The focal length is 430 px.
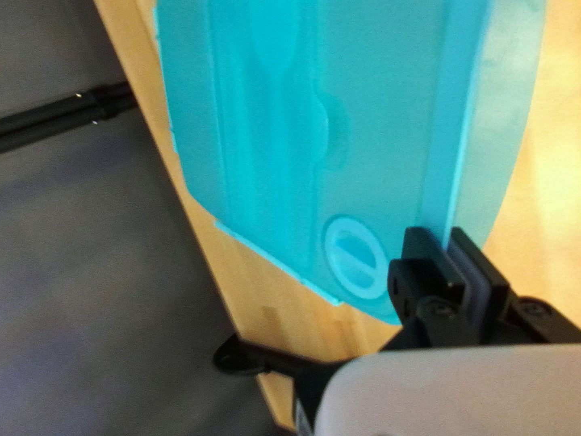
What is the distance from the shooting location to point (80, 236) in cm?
58.5

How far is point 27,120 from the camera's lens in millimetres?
545

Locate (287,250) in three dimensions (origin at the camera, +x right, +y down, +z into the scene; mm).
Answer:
(-2, 16, 210)

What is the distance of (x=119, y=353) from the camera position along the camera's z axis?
0.611m

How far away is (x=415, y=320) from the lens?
0.118 meters

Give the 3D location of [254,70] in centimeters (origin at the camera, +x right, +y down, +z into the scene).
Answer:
(-1.6, -6.5, 19.0)

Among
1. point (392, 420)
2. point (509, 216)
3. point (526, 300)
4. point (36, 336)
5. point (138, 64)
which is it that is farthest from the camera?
point (36, 336)

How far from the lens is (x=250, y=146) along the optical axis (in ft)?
0.677

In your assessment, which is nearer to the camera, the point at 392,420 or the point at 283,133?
the point at 392,420

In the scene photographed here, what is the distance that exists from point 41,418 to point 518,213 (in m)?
0.594

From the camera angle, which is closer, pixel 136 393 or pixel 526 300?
pixel 526 300

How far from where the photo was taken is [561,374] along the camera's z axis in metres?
0.078

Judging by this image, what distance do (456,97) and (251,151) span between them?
4.01 inches

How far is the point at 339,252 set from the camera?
7.23 inches

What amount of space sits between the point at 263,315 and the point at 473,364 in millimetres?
459

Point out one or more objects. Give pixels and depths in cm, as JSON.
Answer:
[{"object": "translucent lunch box", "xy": [385, 105], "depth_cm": 15.0}]

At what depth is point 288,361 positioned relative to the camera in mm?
513

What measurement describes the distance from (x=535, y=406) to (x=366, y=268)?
0.104 metres
